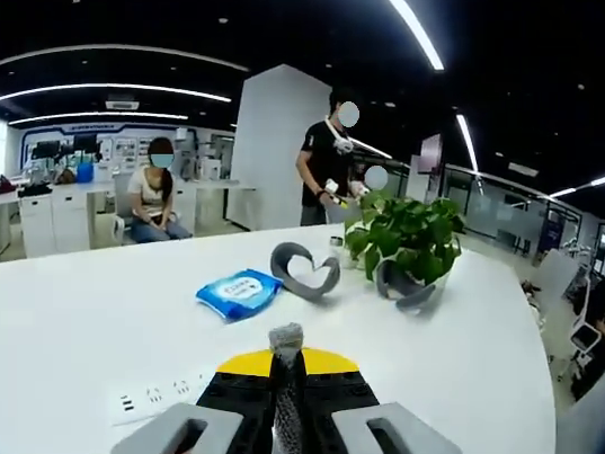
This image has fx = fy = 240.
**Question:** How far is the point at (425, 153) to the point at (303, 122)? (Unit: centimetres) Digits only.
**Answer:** 184

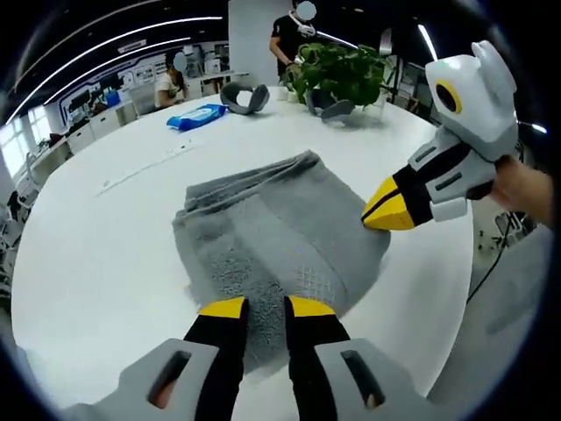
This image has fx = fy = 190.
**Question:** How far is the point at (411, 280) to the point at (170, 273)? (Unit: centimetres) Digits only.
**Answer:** 27

